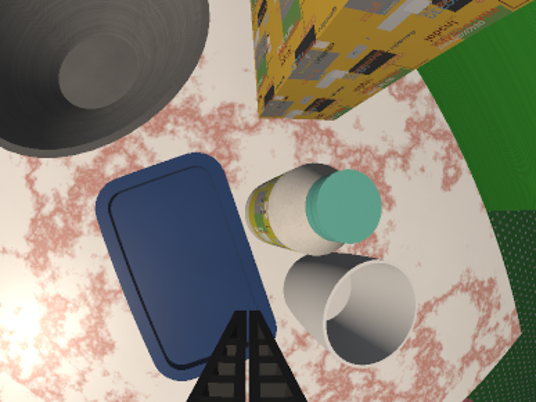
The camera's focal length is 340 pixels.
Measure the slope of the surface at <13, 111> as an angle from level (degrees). 57
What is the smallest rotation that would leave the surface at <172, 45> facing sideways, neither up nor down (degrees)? 34
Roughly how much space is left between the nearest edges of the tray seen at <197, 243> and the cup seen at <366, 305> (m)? 0.013
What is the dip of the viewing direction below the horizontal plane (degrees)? 76
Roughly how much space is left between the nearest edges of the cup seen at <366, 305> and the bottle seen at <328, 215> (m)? 0.011
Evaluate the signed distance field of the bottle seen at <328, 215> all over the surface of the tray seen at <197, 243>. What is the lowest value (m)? 0.006
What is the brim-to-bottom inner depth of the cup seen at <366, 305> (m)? 0.077
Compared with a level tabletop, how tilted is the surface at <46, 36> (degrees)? 54
